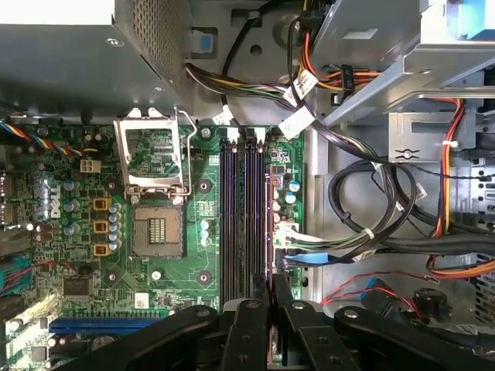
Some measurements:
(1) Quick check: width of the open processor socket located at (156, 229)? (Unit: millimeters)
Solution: Approximately 39mm.
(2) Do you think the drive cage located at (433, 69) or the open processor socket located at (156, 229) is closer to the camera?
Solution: Going with the drive cage.
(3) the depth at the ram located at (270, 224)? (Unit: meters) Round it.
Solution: It's about 0.24m away.
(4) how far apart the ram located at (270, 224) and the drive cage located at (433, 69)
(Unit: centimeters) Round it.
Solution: About 15cm, straight-line.
